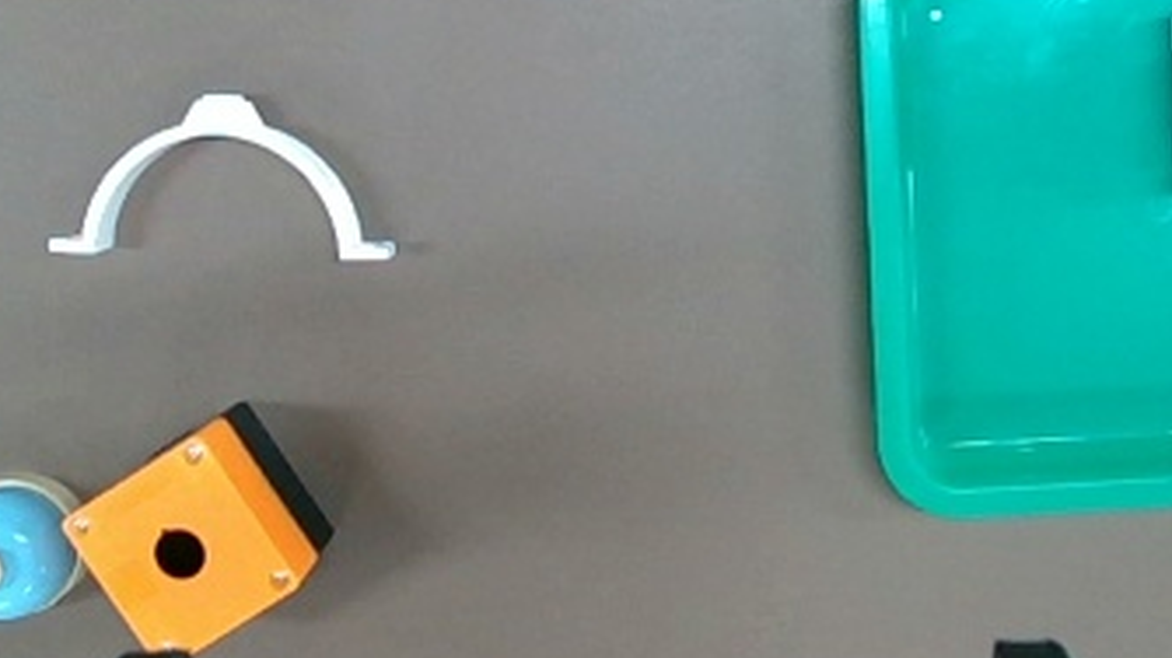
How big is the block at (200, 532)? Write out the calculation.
True span ~ 7.6 cm
Opposite edges: (153, 463), (255, 613)
Span in pixels = sqrt((255 - 153)**2 + (613 - 463)**2) = 181 px
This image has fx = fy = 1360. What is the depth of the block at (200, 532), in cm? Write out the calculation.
Depth = focal length * true span / span in pixels = 1360 * 7.6 / 181 = 57.1 cm
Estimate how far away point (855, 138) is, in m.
0.614
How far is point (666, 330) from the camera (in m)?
0.621
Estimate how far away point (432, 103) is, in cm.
61.2
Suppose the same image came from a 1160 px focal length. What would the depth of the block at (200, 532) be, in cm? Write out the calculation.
Depth = focal length * true span / span in pixels = 1160 * 7.6 / 181 = 48.7 cm
